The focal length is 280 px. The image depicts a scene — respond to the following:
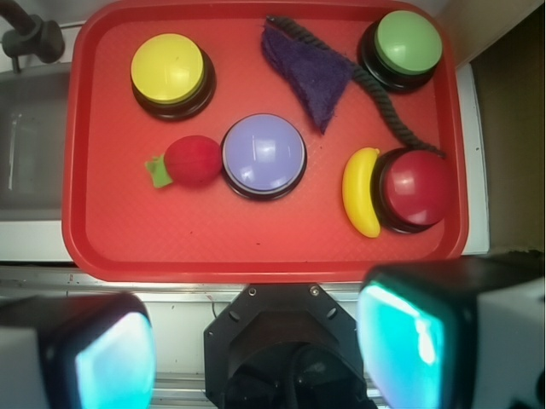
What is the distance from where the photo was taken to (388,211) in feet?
0.839

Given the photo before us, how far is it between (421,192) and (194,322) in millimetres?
247

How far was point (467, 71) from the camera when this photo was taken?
0.987ft

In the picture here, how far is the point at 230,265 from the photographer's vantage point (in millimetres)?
276

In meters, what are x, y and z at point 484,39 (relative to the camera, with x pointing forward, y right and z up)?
(0.250, 0.223, 0.168)

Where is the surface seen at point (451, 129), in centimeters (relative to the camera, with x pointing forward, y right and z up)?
(28.2, 20.2, 8.3)

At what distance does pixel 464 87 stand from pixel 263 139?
0.245 m

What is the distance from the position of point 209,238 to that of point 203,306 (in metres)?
0.068

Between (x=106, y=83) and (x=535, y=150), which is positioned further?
(x=106, y=83)

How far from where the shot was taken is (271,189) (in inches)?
10.09

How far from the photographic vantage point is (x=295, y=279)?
26.6 centimetres

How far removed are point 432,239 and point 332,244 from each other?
10.6cm

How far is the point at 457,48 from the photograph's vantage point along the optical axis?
0.286m

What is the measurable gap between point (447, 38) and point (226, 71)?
0.250 meters

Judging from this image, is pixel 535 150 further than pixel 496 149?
No

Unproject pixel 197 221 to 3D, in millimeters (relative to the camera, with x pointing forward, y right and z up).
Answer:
(282, -62, -13)

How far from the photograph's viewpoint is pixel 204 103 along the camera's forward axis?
28.2cm

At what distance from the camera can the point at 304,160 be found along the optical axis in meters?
0.262

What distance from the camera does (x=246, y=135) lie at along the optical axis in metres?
0.257

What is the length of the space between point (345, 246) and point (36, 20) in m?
0.403
